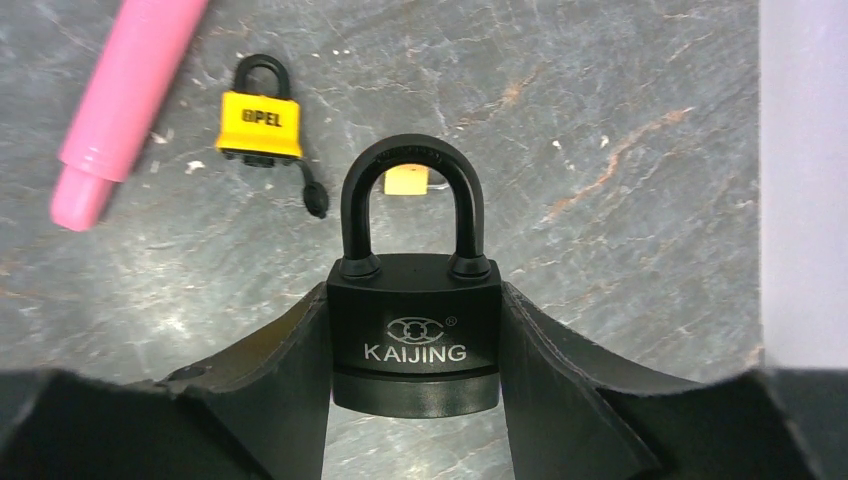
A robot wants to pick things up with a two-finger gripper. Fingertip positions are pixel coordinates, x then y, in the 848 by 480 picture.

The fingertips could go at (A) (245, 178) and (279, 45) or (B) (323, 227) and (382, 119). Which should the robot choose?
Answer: A

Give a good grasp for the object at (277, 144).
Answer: [[235, 175], [307, 80]]

